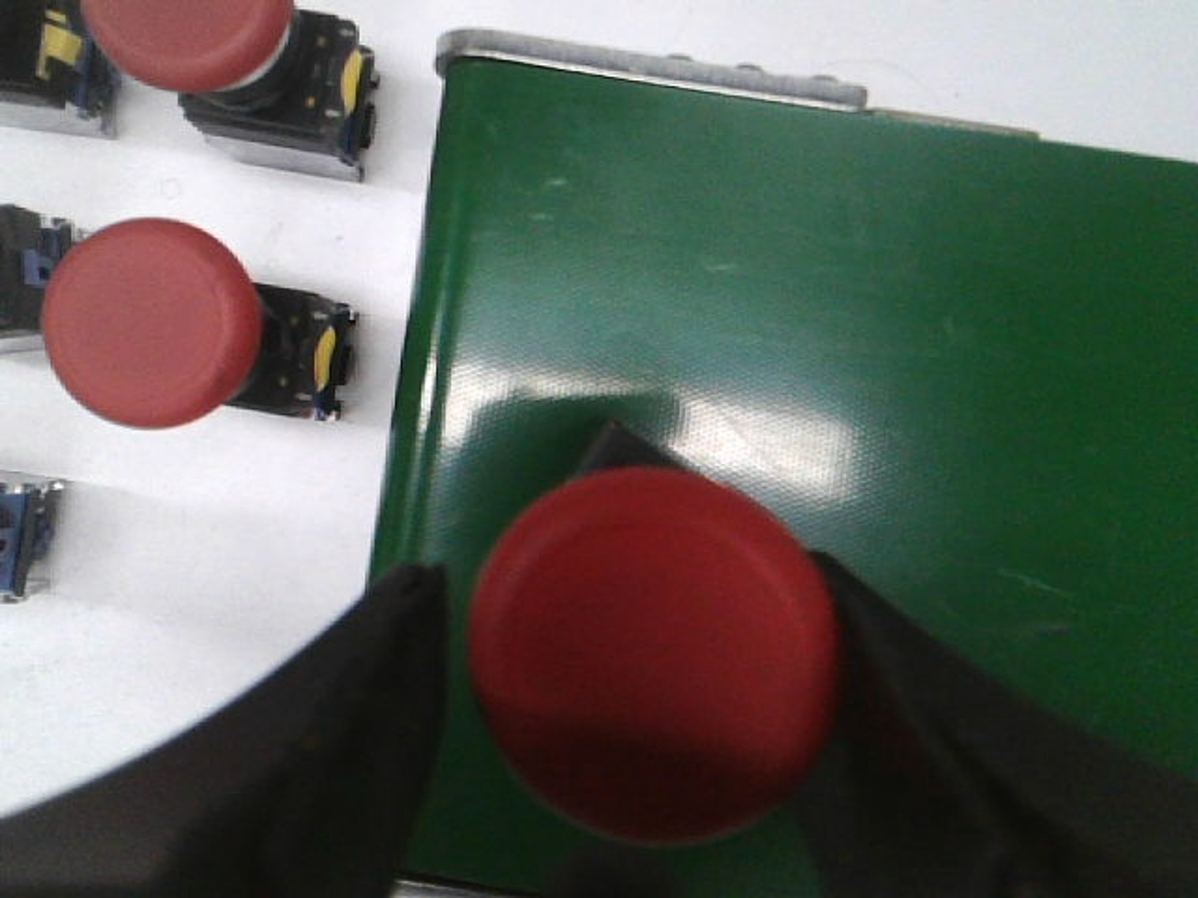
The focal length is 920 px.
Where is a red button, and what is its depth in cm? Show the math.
Pixel: (656, 622)
Edge pixels: (652, 468), (652, 842)
Span in the image = 842 - 468 = 374 px
Physical span ≈ 3.9 cm
Distance = focal length · physical span / span in the image = 920 · 3.9 / 374 = 9.6 cm
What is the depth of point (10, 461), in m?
0.238
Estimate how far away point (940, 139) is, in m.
0.170
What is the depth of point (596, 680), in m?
0.096
